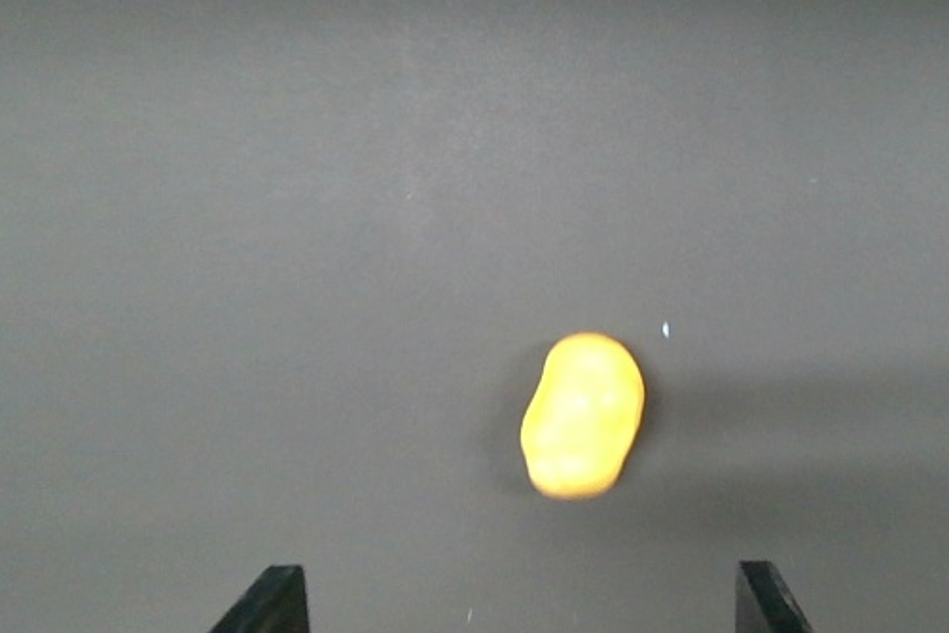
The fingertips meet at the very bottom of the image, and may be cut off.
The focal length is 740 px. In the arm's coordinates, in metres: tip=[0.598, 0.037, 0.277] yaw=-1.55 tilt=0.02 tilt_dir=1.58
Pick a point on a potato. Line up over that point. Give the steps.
Potato: pixel (582, 414)
Where the gripper would land: (559, 410)
Offset right in the image: about 0.013 m
Offset up in the image: about -0.002 m
Image right, in the arm's axes = (cos(yaw), sin(yaw)) = (cos(-1.55), sin(-1.55)) = (0.021, -1.000)
Image up, in the arm's axes = (-sin(yaw), cos(yaw)) = (1.000, 0.021)
Move = offset right * image right + offset up * image up = 0.013 * (0.021, -1.000) + (-0.002) * (1.000, 0.021) = (-0.002, -0.013) m
New position = tip + move = (0.598, 0.037) + (-0.002, -0.013) = (0.596, 0.024) m
Distance to move = sqrt((-0.002)^2 + (-0.013)^2) = 0.013 m
Lined up before moving (within 0.02 m)? 0.013 < 0.02, so yes
